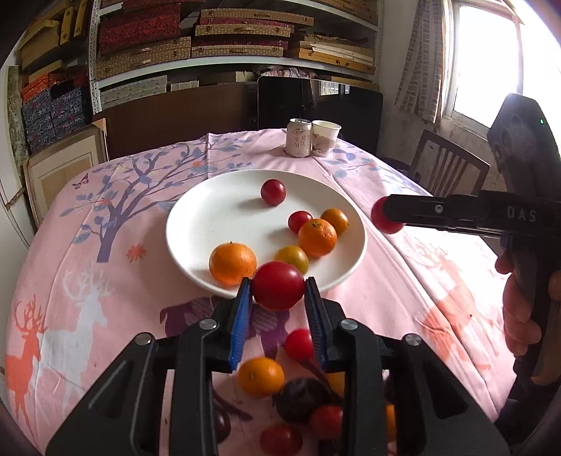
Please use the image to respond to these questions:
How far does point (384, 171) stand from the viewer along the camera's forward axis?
1.522 ft

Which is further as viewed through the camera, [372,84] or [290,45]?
[372,84]

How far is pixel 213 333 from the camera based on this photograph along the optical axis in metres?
0.07

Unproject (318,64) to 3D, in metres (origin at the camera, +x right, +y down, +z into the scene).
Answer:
(0.269, -1.086, 1.086)

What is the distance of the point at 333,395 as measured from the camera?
0.13m

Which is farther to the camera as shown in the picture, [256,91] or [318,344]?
[256,91]

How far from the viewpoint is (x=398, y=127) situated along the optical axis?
130.8 cm

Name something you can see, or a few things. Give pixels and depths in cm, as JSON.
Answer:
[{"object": "counter", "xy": [403, 267], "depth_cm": 25.7}, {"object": "plate", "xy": [196, 225], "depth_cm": 28.1}, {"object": "red tomato", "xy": [278, 286], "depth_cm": 11.3}]

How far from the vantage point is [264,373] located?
0.13 metres

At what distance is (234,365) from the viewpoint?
0.07 metres

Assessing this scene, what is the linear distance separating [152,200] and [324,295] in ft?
1.06

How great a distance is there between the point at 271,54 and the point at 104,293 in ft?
4.40

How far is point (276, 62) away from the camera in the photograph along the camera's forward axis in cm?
100.2

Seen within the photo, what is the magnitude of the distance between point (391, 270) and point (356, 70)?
154.1cm

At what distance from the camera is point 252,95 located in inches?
41.13

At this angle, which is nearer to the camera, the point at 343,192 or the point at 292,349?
the point at 292,349

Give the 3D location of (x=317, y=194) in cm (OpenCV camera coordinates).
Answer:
(6.6, -6.0, 34.8)

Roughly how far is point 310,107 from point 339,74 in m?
0.46
